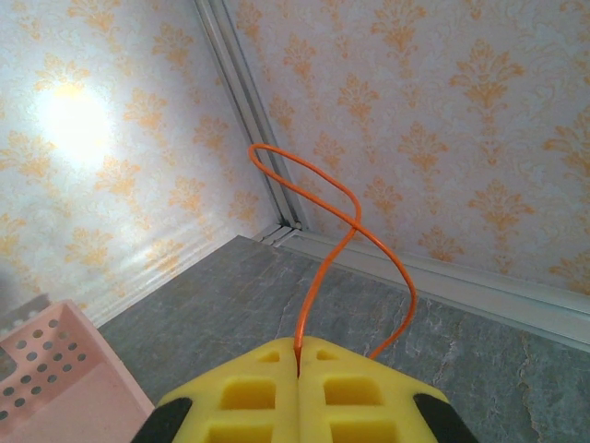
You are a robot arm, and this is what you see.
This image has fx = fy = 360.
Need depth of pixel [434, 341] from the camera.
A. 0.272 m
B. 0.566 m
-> A
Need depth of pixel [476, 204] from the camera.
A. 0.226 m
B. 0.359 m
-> B
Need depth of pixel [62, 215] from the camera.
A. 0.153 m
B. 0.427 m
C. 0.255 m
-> B
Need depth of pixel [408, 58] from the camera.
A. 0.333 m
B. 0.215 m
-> A
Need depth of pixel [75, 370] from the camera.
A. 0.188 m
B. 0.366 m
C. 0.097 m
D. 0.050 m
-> B
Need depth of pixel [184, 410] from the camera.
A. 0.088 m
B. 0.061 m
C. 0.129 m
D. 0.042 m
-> B
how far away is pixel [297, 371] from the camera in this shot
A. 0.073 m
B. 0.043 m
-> A
